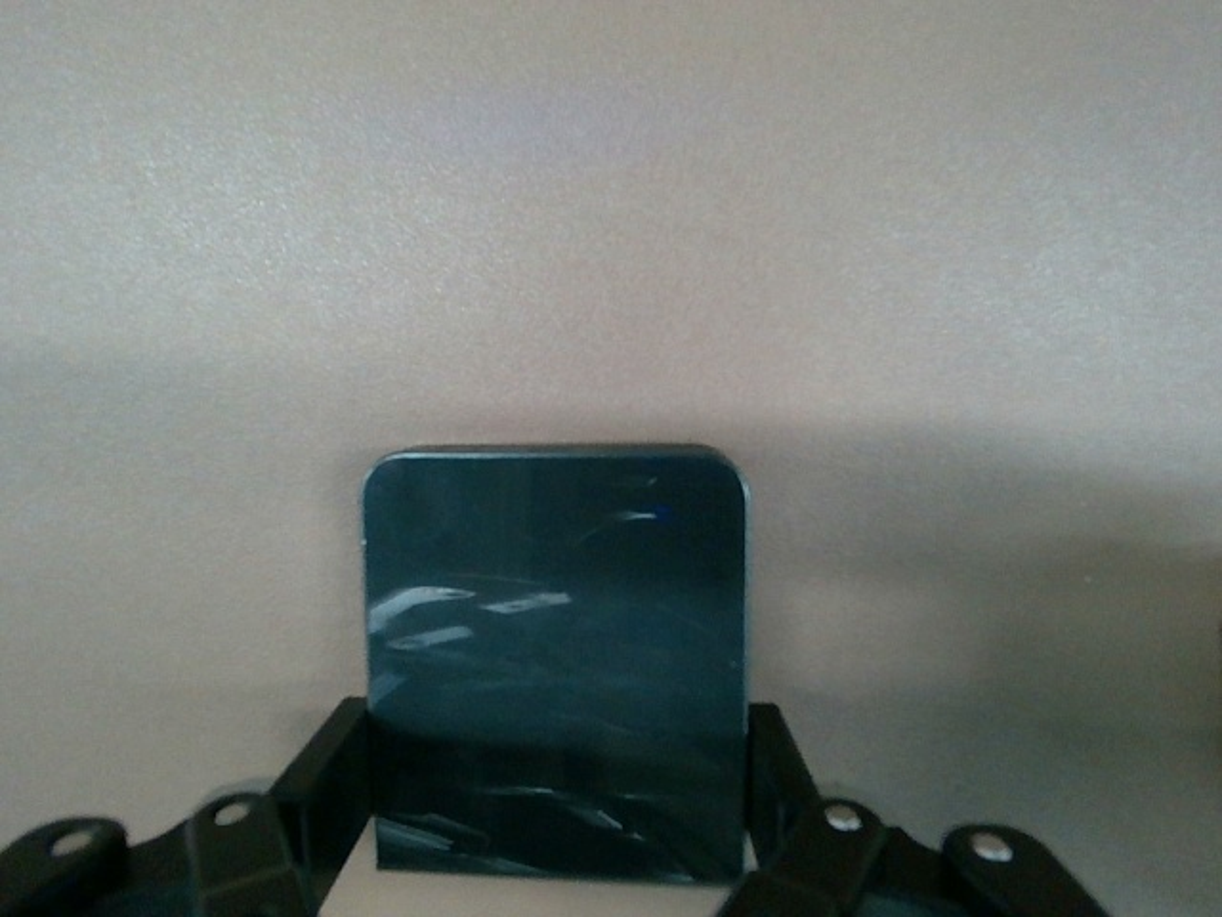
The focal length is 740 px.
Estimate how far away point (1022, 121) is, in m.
0.145
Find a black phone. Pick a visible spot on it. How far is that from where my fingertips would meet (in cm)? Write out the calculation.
Where the fingertips would meet: pixel (567, 730), depth ~ 16.4 cm
Black phone: pixel (558, 587), depth ~ 13.9 cm
Ahead = object depth - fingertip depth = 13.9 - 16.4 = -2.5 cm
Right of the fingertips ~ 0.0 cm
Down from the fingertips ~ -3.6 cm
Total distance = sqrt(ahead**2 + right**2 + down**2) = sqrt((-2.5)**2 + 0.0**2 + (-3.6)**2) = 4.4 cm
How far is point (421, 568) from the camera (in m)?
0.141
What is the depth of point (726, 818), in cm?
13.8
